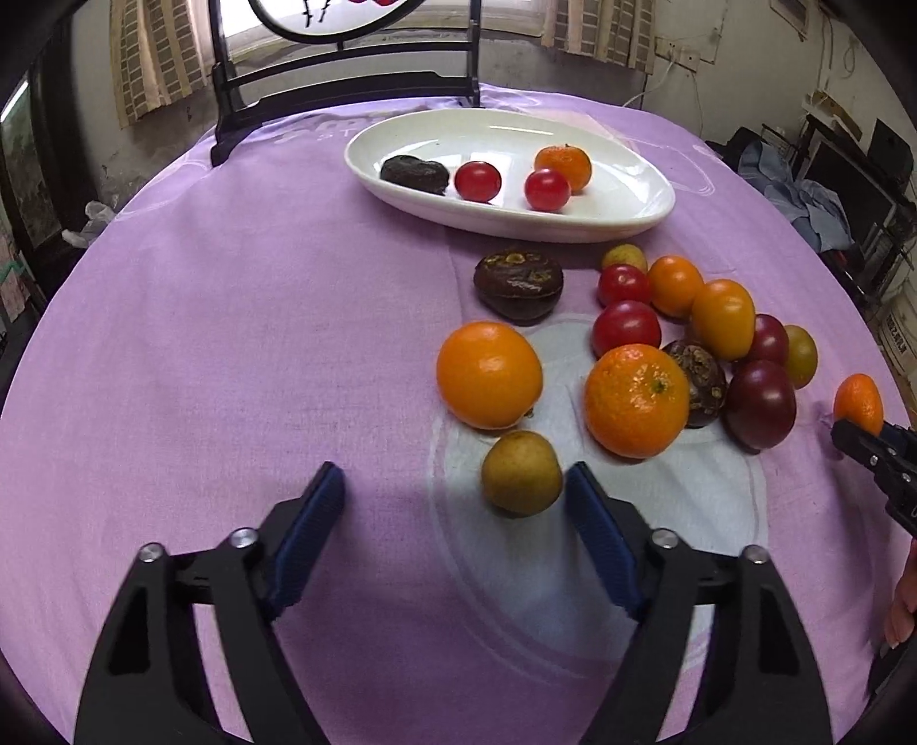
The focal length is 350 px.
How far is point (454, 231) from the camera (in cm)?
20.3
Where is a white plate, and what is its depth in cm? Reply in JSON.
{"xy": [629, 197], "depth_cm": 23.4}
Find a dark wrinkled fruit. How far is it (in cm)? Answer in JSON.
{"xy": [702, 368], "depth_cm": 13.0}
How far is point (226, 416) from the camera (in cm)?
13.1
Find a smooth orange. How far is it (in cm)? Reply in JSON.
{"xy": [676, 280], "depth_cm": 15.5}
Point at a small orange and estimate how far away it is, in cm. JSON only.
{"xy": [488, 371], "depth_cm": 11.3}
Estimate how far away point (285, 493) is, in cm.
11.6
